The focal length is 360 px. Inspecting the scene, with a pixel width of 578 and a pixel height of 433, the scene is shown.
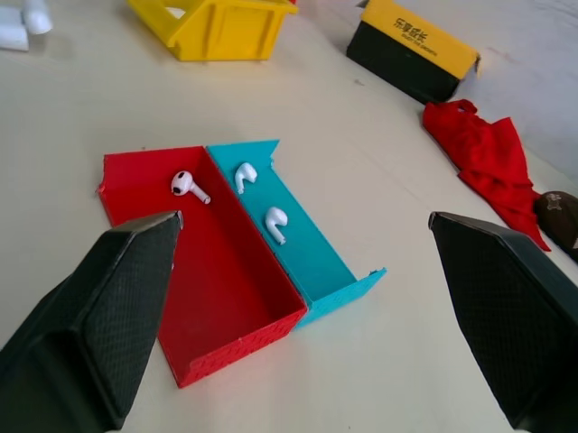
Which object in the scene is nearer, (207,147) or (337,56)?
(207,147)

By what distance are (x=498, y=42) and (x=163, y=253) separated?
31.92 inches

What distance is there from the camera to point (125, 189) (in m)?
0.264

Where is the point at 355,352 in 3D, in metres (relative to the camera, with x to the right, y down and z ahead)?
(0.048, 0.093, 0.243)

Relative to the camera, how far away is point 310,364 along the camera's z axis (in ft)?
0.742

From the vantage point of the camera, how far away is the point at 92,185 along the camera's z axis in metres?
0.258

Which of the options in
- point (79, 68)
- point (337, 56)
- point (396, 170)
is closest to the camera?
point (79, 68)

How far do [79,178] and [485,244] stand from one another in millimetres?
268

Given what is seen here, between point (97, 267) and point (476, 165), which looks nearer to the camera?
point (97, 267)

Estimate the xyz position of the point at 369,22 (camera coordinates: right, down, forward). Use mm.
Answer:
(147, -339, 620)

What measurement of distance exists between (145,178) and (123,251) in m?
0.219

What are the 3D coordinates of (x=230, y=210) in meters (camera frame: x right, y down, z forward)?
(-0.040, -0.004, 0.264)

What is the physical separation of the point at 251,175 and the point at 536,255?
0.872 ft

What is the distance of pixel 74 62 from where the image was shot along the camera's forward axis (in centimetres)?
35.0

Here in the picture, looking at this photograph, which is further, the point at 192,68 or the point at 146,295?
the point at 192,68

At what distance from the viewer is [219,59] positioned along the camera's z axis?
0.456 m

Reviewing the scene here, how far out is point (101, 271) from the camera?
0.063 m

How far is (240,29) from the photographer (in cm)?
44.2

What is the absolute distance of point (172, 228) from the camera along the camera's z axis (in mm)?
95

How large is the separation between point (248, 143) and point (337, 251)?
0.396 feet

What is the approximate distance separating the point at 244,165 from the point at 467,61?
48.0 centimetres

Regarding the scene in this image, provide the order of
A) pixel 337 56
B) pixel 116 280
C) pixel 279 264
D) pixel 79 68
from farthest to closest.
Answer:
pixel 337 56 → pixel 79 68 → pixel 279 264 → pixel 116 280

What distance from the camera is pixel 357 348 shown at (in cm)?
24.6
